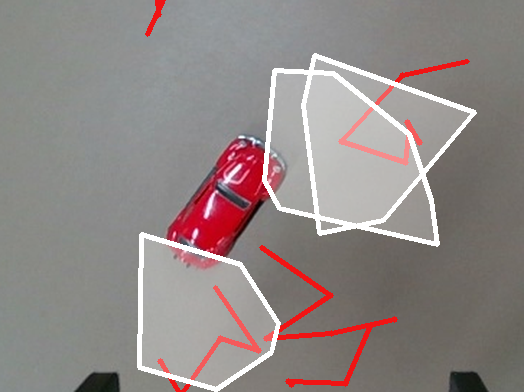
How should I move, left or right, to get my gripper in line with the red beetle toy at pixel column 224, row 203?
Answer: left
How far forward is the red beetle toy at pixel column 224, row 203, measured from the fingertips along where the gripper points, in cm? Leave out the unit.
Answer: 24
